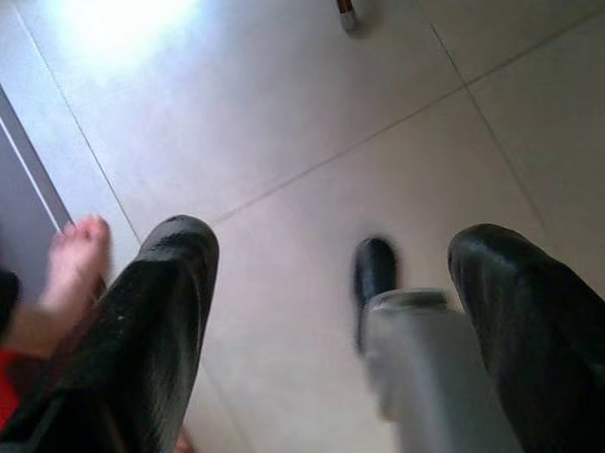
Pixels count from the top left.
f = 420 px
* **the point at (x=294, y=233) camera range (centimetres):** 66.6
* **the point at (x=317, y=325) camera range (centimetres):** 67.3
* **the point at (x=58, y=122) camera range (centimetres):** 68.2
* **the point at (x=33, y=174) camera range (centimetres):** 69.1
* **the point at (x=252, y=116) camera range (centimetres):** 66.0
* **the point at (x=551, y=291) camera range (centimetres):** 6.8
